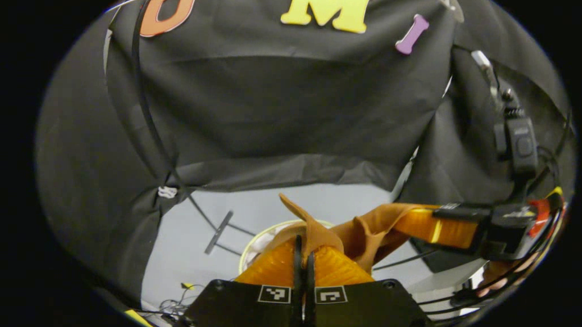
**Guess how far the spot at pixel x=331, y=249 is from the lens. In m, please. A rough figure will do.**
The camera is 0.12 meters from the spot at pixel x=331, y=249.

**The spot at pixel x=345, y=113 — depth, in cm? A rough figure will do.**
Roughly 78 centimeters from the viewpoint.

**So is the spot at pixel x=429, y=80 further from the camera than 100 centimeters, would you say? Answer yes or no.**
No.

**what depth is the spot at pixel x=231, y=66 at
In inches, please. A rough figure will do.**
The camera is 21 inches from the spot at pixel x=231, y=66.

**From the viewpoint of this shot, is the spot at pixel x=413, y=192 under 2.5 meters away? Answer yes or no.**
Yes.

